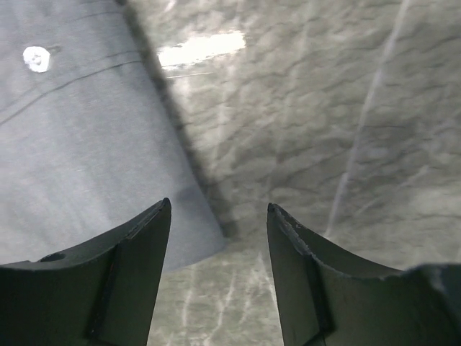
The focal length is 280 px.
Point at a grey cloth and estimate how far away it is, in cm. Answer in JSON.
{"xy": [91, 154], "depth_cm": 15.3}
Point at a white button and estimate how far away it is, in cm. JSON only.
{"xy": [36, 57], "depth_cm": 13.5}
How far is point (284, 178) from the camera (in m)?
0.167
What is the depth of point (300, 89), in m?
0.147
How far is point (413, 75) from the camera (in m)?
0.135
